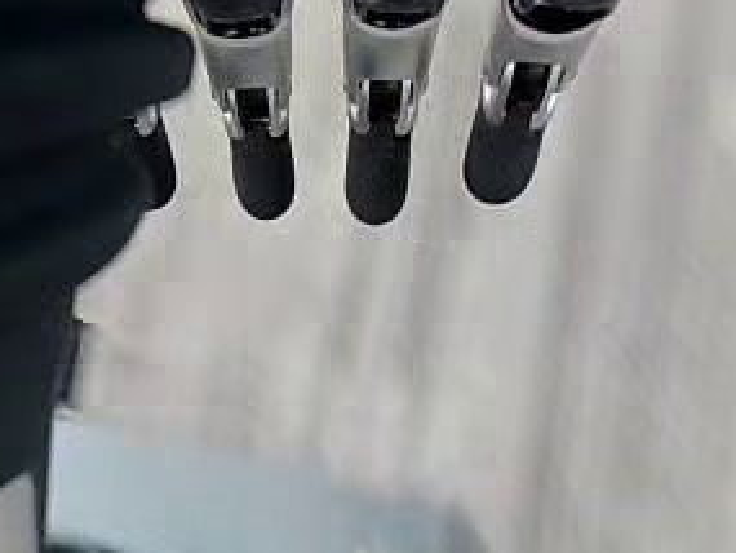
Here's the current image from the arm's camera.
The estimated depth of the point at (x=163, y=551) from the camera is 0.360m.
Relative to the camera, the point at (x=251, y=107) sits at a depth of 0.183m.
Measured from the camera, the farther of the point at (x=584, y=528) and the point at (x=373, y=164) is the point at (x=584, y=528).
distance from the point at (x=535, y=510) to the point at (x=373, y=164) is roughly 0.536m
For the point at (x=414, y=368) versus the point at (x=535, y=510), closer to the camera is the point at (x=535, y=510).
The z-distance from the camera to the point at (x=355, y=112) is 0.184m.
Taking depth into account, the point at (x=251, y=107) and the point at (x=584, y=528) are 0.553m apart.
